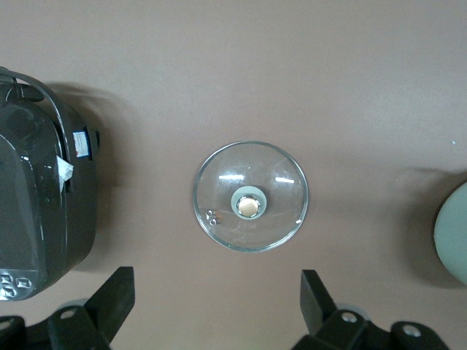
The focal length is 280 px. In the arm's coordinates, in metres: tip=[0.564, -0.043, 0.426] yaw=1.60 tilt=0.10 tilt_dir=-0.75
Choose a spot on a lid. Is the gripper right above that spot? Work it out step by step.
Lid: at (250, 189)
Spot straight below the gripper: (245, 175)
Error right in the picture ≈ 0.012 m
Error up in the picture ≈ -0.026 m
Picture right, in the arm's axes = (cos(yaw), sin(yaw)) = (cos(1.60), sin(1.60)) = (-0.029, 1.000)
Picture up, in the arm's axes = (-sin(yaw), cos(yaw)) = (-1.000, -0.029)
Move = error right × picture right + error up × picture up = 0.012 × (-0.029, 1.000) + (-0.026) × (-1.000, -0.029) = (0.026, 0.013) m
New position = tip + move = (0.564, -0.043) + (0.026, 0.013) = (0.590, -0.030) m
Length of the move = √(0.026² + 0.013²) = 0.029 m
Lined up (within 0.02 m)? 0.029 ≥ 0.02, so no
